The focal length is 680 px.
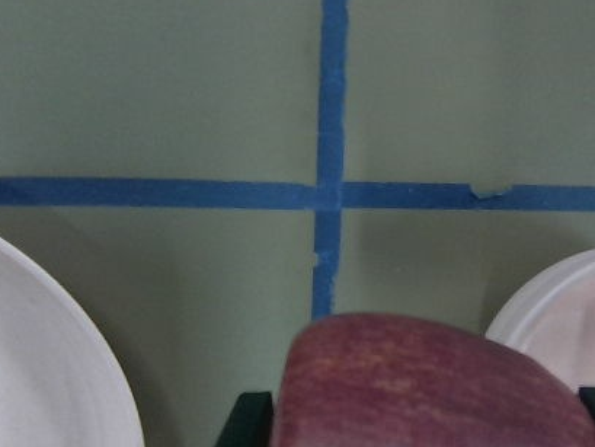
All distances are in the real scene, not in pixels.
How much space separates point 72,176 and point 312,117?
0.277ft

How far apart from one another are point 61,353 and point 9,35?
0.105 m

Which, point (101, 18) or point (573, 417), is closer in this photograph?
point (573, 417)

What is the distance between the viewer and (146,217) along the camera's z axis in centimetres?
24.7

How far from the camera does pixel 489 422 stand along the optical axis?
13.0cm

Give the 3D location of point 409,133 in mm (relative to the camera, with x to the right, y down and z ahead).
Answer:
(41, -33, 248)

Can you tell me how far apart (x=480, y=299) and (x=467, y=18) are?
0.346 feet

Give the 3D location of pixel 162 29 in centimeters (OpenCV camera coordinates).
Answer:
(-4.5, -6.4, 23.7)

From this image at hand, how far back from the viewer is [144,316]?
0.252m

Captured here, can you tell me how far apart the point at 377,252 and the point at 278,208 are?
40mm

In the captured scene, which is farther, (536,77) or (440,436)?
(536,77)

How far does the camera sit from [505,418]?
0.431 ft

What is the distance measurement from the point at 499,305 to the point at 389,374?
0.137 metres

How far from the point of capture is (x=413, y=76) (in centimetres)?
24.5

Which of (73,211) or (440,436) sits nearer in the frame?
(440,436)

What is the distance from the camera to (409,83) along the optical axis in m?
0.245

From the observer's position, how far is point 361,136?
0.811ft

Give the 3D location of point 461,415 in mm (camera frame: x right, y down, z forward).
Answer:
(33, 38, 131)

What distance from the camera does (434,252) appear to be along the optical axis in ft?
0.841

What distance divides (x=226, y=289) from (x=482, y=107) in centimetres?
11.6

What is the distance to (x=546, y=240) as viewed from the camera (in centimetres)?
25.9
